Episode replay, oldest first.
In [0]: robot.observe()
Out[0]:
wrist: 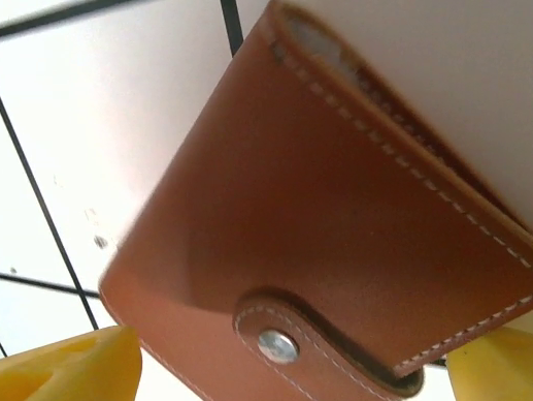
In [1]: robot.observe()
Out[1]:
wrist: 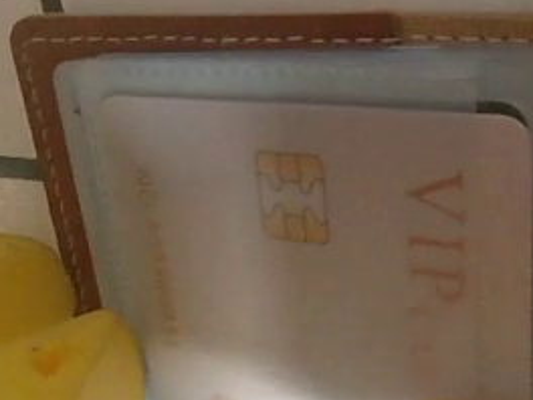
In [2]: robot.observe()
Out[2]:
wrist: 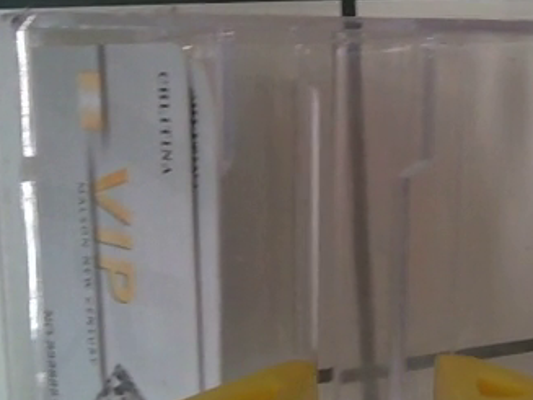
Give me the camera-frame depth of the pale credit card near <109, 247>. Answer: About 5.3 in.
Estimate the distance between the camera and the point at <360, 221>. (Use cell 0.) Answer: I'd estimate 2.7 in.
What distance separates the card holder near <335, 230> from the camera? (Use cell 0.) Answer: About 2.8 in from the camera.
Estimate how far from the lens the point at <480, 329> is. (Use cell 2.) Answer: Close to 7.0 in.
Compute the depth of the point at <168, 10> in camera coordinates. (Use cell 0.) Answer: Depth: 3.8 in.
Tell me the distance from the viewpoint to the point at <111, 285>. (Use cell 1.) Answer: That's 4.6 in.
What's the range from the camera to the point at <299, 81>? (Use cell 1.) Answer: The camera is 3.5 in from the point at <299, 81>.
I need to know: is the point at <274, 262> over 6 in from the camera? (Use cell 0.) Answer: No
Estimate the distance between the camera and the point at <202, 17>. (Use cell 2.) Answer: Maybe 6.1 in.
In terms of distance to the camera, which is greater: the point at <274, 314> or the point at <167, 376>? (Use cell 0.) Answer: The point at <167, 376>.
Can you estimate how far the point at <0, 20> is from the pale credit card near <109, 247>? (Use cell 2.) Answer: roughly 2.3 in
